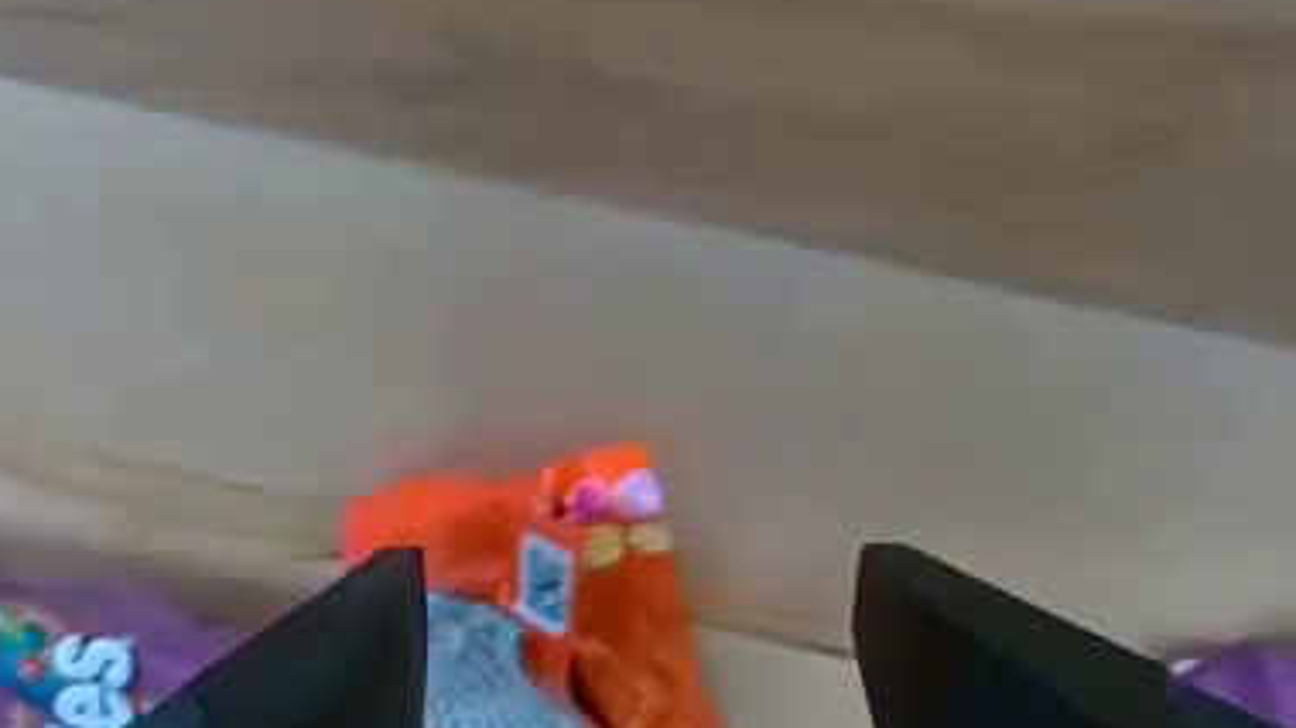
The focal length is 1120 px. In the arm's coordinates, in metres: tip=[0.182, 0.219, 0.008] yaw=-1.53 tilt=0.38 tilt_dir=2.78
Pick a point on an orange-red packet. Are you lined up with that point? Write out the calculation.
Orange-red packet: at (565, 709)
Where the gripper would land: (683, 481)
Offset right in the image ≈ -0.011 m
Offset up in the image ≈ -0.026 m
Image right, in the arm's axes = (cos(yaw), sin(yaw)) = (cos(-1.53), sin(-1.53)) = (0.041, -0.999)
Image up, in the arm's axes = (-sin(yaw), cos(yaw)) = (0.999, 0.041)
Move = offset right * image right + offset up * image up = -0.011 * (0.041, -0.999) + (-0.026) * (0.999, 0.041) = (-0.026, 0.010) m
New position = tip + move = (0.182, 0.219) + (-0.026, 0.010) = (0.156, 0.229) m
Length of the move = sqrt((-0.026)^2 + 0.010^2) = 0.028 m
Lined up (within 0.02 m)? 0.028 >= 0.02, so no
